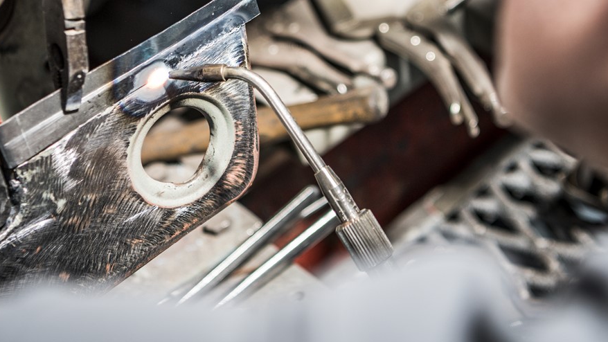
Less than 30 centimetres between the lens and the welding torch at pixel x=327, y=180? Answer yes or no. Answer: no
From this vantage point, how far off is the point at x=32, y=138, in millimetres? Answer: About 681 millimetres from the camera.
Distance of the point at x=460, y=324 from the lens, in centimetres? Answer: Around 43 centimetres.
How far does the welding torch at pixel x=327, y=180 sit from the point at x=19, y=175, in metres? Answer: I get 0.21 metres.
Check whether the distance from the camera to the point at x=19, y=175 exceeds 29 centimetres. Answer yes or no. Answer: yes
